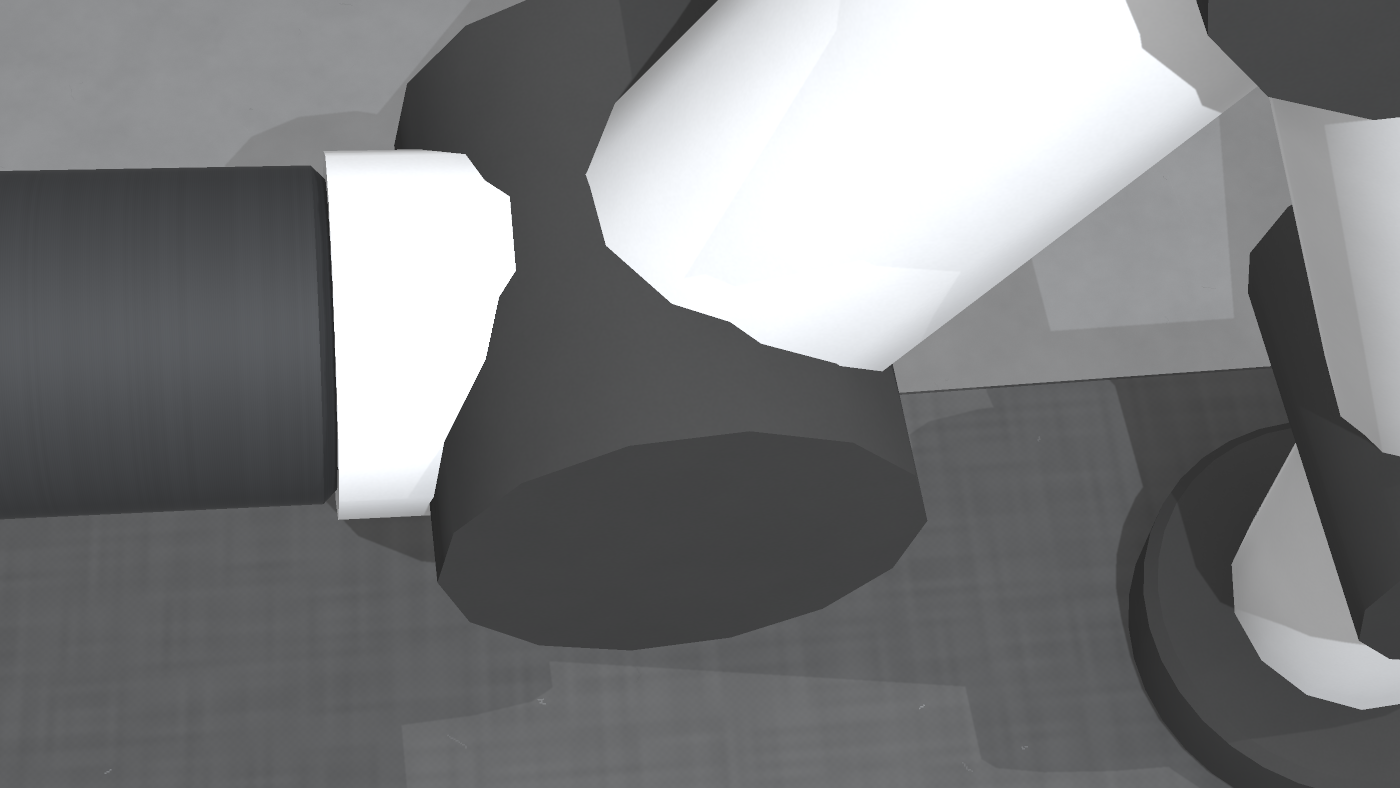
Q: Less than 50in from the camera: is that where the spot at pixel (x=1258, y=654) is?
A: yes
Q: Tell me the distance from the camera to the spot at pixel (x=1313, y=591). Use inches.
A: 25.7
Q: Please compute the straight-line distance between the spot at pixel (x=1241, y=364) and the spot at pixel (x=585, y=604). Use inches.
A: 51.8
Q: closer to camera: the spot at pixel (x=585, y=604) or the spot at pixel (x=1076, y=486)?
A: spot at pixel (x=585, y=604)
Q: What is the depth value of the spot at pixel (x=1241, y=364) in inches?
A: 67.1
